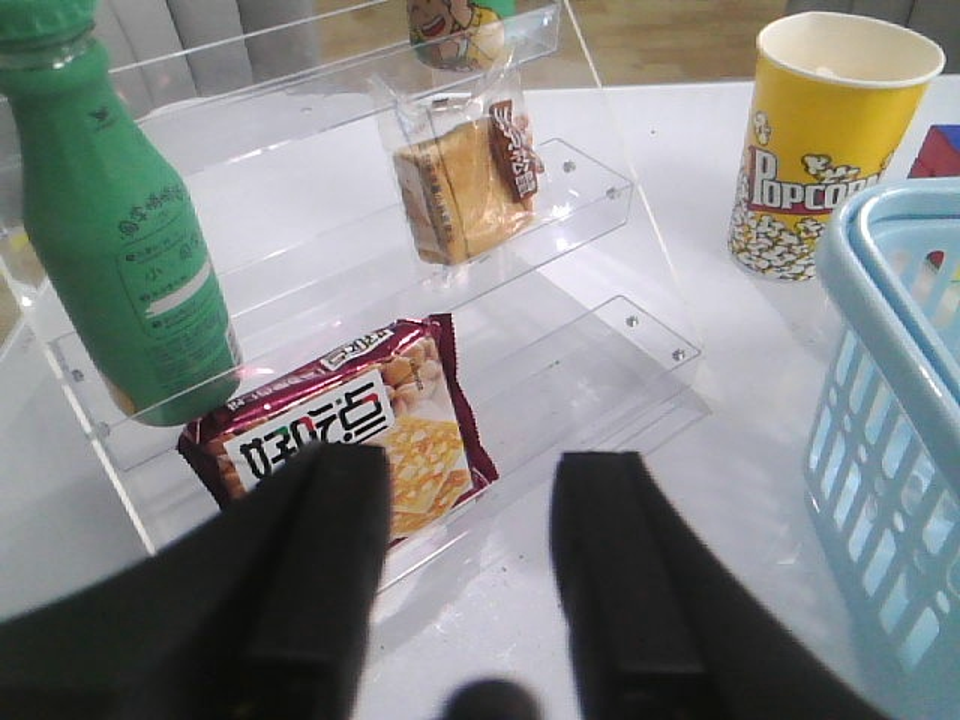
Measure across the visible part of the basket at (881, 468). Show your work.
True size ≈ 23.0 cm
Edges: (882, 185), (882, 656)
Size in the image = 656 - 185 = 471 px
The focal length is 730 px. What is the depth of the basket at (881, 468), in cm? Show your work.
Depth = focal length · true size / size in the image = 730 · 23.0 / 471 = 35.6 cm
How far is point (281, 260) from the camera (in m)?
0.635
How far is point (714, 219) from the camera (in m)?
0.664
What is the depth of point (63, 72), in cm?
26.1
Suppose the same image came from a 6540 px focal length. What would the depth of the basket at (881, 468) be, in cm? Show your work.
Depth = focal length · true size / size in the image = 6540 · 23.0 / 471 = 319.4 cm
